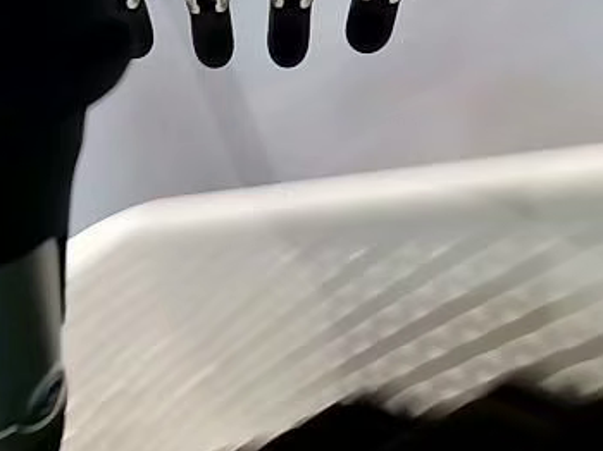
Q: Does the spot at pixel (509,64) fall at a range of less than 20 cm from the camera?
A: no
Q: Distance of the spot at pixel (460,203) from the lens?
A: about 0.21 m
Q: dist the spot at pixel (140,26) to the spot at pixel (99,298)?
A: about 0.11 m
